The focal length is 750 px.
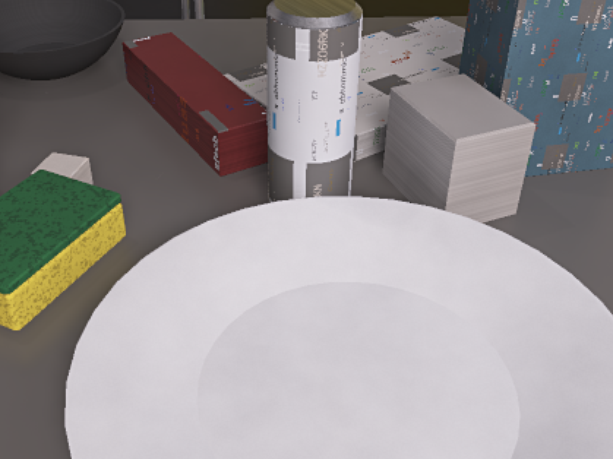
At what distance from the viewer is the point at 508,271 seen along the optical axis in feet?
1.344

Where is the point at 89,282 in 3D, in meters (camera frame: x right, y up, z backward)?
(-0.121, -0.030, -0.420)

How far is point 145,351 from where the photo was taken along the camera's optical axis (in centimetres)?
36.1

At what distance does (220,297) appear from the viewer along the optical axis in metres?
0.400

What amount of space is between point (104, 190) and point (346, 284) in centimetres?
15.1

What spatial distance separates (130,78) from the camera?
0.612 meters

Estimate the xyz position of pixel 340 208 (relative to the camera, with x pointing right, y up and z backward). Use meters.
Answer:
(0.020, 0.013, -0.446)

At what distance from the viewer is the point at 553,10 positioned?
445 millimetres

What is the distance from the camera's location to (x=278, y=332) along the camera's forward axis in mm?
386

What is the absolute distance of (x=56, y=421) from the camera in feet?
1.126

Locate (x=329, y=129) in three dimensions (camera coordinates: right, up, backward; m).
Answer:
(0.013, 0.057, -0.426)

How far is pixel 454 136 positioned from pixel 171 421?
0.219 metres

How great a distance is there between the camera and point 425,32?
2.187ft

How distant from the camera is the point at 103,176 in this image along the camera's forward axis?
507 millimetres
